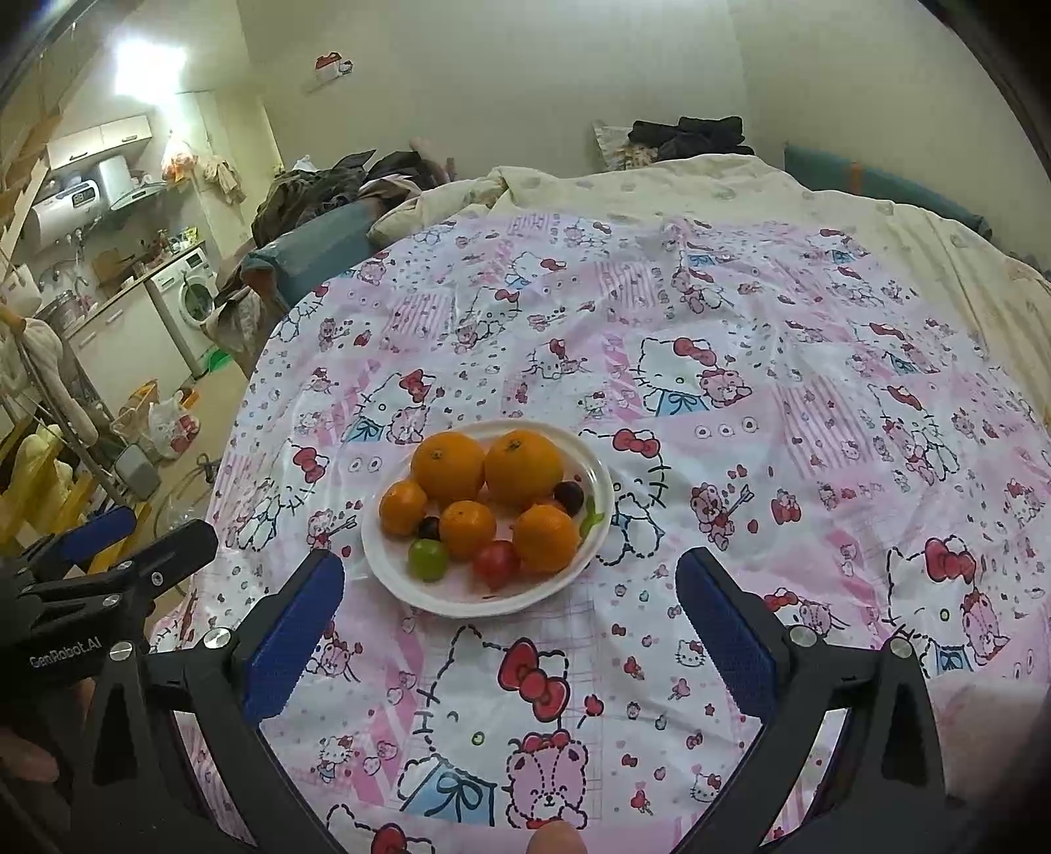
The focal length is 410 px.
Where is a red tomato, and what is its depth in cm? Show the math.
Location: (495, 562)
Opposite edges: (480, 581), (513, 548)
Size in the image = √((513 - 480)² + (581 - 548)²) = 47 px
Actual size ≈ 3.2 cm
Distance = focal length × actual size / size in the image = 410 × 3.2 / 47 = 27.9 cm
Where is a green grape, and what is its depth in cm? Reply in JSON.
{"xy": [429, 558], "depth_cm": 27.9}
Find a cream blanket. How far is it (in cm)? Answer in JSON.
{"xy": [657, 183], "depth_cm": 101.4}
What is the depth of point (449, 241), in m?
0.735
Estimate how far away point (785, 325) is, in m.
0.372
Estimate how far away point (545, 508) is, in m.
0.267
